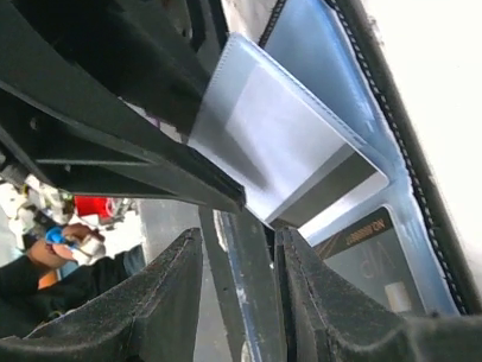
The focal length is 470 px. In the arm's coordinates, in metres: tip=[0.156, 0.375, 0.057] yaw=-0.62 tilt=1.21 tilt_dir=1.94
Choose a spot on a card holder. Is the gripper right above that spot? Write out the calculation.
Card holder: pixel (315, 5)
Spot straight below the gripper: (335, 218)
Error right in the picture ~ -0.012 m
Error up in the picture ~ 0.070 m
Picture right, in the arm's axes = (cos(yaw), sin(yaw)) = (cos(-0.62), sin(-0.62)) = (0.814, -0.581)
Picture up, in the arm's axes = (-sin(yaw), cos(yaw)) = (0.581, 0.814)
Move = error right * picture right + error up * picture up = -0.012 * (0.814, -0.581) + 0.070 * (0.581, 0.814) = (0.031, 0.064) m
Goal = tip + move = (0.156, 0.375) + (0.031, 0.064) = (0.187, 0.439) m
Distance to move = sqrt(0.031**2 + 0.064**2) = 0.071 m
Lined up (within 0.02 m)? 0.071 >= 0.02, so no
